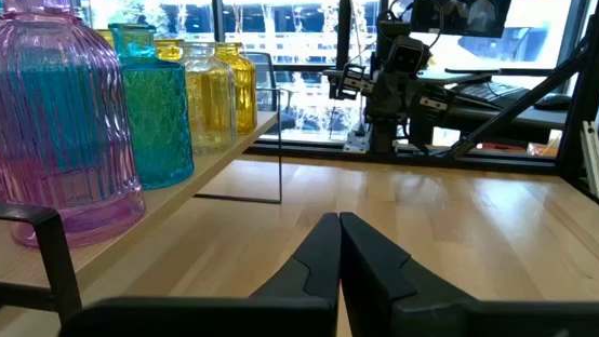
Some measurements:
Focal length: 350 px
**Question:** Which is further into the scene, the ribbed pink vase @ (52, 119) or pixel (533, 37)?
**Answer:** Pixel (533, 37)

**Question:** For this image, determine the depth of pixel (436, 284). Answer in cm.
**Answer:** 6.3 cm

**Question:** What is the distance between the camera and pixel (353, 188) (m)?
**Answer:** 0.614 m

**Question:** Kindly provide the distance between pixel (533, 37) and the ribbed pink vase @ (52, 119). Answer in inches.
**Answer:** 82.7 in

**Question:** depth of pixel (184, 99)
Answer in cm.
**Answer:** 28.3 cm

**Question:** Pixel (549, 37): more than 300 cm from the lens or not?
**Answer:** No

